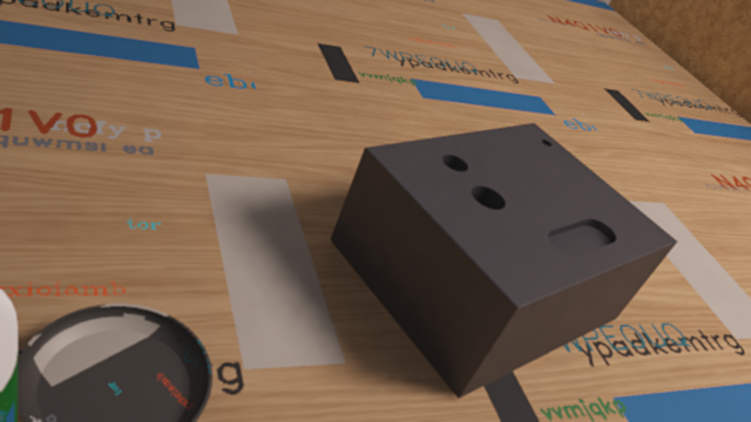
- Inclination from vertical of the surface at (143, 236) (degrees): 90
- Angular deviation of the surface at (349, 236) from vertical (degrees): 0
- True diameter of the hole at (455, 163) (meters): 0.015
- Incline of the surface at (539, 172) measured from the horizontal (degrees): 0
